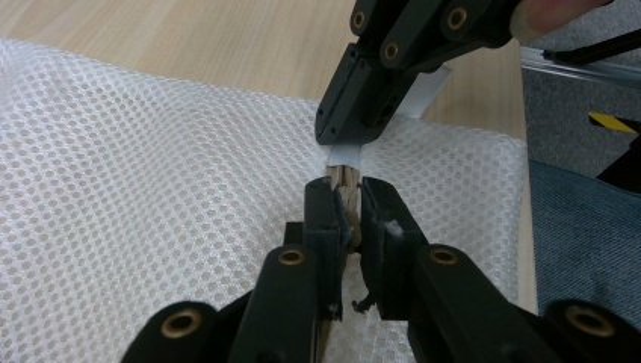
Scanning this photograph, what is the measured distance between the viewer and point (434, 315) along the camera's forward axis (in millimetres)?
59

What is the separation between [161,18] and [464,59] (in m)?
0.165

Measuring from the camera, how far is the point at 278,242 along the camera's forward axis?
4.80 inches

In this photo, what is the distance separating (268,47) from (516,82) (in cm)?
13.0

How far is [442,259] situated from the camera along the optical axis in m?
0.069

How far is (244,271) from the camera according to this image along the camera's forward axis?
11.8 centimetres

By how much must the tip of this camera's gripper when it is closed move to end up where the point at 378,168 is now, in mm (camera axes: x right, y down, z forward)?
(14, -13, 21)

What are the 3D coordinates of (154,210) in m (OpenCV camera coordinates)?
(-0.066, 0.012, 0.129)

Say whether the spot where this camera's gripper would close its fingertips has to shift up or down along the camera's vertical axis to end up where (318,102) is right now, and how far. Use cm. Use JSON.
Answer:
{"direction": "up", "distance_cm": 4.5}

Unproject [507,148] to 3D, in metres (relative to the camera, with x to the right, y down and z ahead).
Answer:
(0.073, -0.013, 0.128)

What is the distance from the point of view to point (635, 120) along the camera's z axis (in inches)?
41.33

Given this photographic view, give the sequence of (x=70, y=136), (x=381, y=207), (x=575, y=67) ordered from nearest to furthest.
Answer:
(x=381, y=207) → (x=70, y=136) → (x=575, y=67)

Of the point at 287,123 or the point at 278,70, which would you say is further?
the point at 278,70

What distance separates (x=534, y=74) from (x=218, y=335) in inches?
53.16

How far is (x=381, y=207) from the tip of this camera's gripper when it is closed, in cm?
3.3

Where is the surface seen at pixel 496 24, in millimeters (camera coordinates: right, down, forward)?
(45, -40, 83)

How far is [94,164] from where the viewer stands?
137 mm

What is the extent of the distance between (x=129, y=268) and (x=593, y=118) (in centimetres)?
134.4

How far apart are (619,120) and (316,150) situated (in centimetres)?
133.5

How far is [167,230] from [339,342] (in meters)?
0.076

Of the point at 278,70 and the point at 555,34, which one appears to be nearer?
the point at 278,70

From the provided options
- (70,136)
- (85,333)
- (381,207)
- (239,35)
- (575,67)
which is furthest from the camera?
(575,67)

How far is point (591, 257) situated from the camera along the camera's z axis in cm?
17.1

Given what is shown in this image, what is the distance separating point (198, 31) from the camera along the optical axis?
17.7 cm

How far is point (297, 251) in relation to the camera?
0.071 m

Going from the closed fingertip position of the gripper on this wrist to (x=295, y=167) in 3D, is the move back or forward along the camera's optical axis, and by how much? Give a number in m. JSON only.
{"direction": "forward", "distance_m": 0.021}

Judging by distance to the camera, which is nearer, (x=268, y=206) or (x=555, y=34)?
(x=268, y=206)
